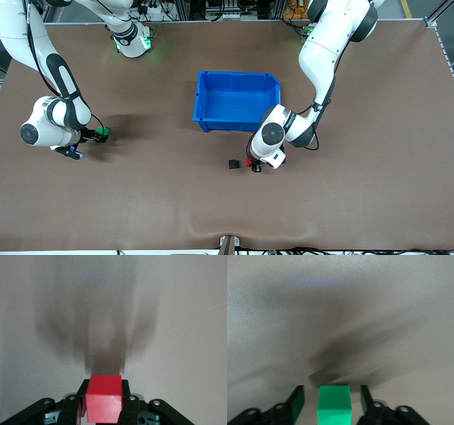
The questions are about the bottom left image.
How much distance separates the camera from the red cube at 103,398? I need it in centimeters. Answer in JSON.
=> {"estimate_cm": 12.2}
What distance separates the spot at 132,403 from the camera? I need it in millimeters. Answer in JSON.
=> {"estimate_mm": 109}
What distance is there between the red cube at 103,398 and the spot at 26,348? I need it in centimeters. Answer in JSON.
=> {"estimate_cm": 11.8}
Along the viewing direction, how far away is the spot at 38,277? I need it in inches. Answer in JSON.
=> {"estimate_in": 5.9}
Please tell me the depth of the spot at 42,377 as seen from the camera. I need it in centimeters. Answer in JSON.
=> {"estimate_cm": 17.8}
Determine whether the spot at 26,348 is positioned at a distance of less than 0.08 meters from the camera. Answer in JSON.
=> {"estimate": false}
